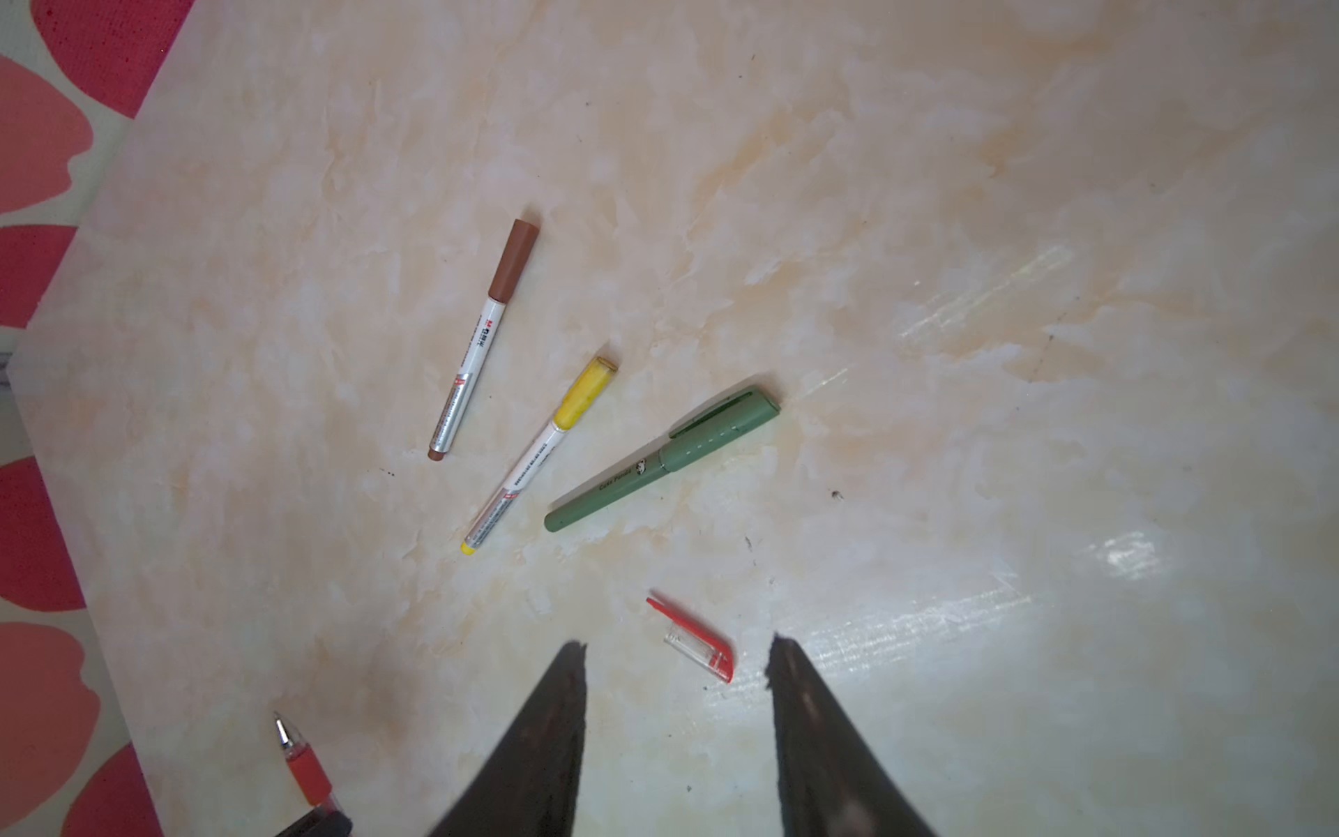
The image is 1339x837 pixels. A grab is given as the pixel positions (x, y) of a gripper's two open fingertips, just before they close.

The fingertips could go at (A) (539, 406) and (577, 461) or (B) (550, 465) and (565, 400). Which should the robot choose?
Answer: A

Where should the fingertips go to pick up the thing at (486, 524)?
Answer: [[518, 440], [553, 485]]

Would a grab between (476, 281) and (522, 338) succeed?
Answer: Yes

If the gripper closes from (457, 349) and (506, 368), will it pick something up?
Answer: Yes

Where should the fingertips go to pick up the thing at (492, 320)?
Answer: [[466, 335], [501, 365]]

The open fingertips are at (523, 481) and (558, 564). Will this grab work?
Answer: No

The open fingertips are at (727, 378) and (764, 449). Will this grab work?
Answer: No

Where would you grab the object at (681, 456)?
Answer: [[635, 435], [667, 501]]

